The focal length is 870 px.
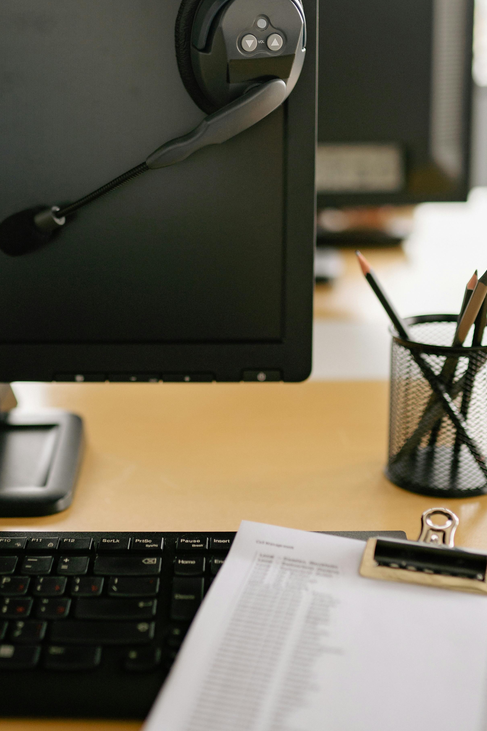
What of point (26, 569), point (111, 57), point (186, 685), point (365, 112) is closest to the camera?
point (186, 685)

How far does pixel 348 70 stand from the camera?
3.82ft

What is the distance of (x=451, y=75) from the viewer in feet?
3.83

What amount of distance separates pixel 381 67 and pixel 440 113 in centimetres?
10

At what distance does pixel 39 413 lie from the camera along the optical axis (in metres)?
0.75

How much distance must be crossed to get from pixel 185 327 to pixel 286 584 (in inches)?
9.8

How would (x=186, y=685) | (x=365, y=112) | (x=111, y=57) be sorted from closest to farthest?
1. (x=186, y=685)
2. (x=111, y=57)
3. (x=365, y=112)

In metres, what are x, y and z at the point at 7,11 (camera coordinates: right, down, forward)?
(-0.17, -0.25, 0.61)

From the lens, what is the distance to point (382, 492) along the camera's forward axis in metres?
0.68

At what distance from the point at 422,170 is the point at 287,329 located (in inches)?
24.8

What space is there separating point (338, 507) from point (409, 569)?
0.52ft

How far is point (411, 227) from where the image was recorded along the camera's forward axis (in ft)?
4.99

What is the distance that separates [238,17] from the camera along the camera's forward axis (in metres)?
0.60

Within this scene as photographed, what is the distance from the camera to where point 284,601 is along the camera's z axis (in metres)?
0.47

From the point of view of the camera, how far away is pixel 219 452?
2.42 ft

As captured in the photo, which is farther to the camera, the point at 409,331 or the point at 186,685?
the point at 409,331

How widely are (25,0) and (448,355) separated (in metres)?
0.40

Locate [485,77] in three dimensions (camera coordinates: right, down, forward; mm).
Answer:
(870, -1037, 3143)

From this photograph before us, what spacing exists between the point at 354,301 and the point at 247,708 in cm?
86

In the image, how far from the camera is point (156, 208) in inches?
25.6

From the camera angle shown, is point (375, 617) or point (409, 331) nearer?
point (375, 617)

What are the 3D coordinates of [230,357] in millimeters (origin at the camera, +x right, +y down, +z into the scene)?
(-10, -7, 680)

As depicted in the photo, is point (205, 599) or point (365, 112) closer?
point (205, 599)
